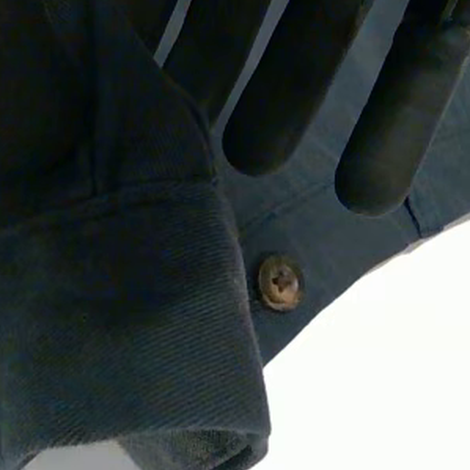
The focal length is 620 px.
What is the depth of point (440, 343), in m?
0.255
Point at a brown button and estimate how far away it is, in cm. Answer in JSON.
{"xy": [277, 283], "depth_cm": 22.3}
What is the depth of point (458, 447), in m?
0.230
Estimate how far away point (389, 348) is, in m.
0.239
